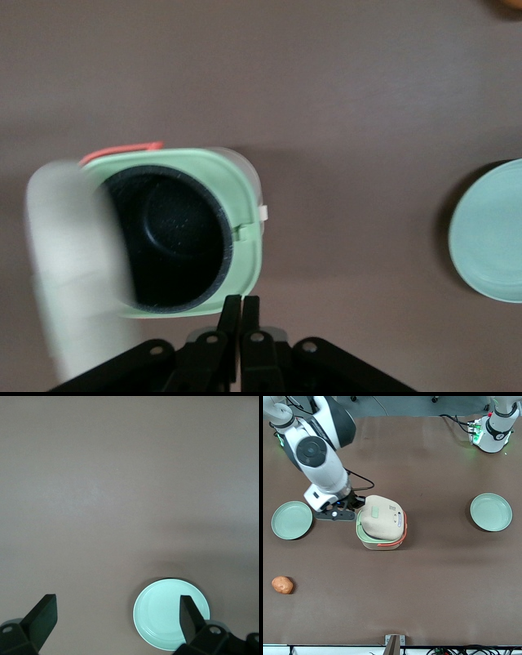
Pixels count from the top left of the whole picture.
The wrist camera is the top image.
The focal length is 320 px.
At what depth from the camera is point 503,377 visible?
0.47m

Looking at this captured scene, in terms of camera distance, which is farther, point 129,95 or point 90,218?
point 129,95

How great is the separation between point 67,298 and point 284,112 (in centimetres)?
31.9

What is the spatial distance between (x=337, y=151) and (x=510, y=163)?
0.22 m

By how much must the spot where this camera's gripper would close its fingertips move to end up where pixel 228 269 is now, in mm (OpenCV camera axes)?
(-20, 6, 104)

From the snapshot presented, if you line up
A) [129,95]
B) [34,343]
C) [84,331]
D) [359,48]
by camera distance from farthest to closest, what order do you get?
1. [34,343]
2. [129,95]
3. [359,48]
4. [84,331]

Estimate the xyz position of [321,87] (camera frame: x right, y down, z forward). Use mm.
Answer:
(74, -143, 412)

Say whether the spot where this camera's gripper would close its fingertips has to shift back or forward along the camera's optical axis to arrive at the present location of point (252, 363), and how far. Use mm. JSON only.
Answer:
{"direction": "back", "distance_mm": 64}

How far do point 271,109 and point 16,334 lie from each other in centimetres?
54.2

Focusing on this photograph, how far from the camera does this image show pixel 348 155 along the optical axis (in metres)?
0.43

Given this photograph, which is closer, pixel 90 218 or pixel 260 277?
pixel 90 218

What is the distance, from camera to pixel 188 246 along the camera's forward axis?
1.031 feet

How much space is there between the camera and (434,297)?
45.6 cm

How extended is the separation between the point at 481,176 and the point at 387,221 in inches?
5.44

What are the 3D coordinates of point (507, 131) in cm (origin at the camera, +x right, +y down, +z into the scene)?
(32.0, -8.5, 40.9)

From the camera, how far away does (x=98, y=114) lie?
17.10 inches

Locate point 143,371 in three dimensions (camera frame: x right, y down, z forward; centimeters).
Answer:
(-3.7, 5.3, 9.4)

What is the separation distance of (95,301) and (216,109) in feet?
0.93

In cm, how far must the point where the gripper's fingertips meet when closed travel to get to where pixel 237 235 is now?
11.5

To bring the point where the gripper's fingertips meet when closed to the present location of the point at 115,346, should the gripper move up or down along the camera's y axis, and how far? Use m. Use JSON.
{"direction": "down", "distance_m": 0.057}

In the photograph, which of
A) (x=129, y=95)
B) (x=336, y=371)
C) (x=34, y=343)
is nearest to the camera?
(x=336, y=371)

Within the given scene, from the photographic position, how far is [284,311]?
47.4 centimetres

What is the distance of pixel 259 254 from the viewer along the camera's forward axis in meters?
0.28

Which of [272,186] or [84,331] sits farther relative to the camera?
[272,186]

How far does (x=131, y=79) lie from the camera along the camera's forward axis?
42.3 centimetres

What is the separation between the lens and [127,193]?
27.8 cm

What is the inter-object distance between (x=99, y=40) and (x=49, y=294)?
13.65 inches
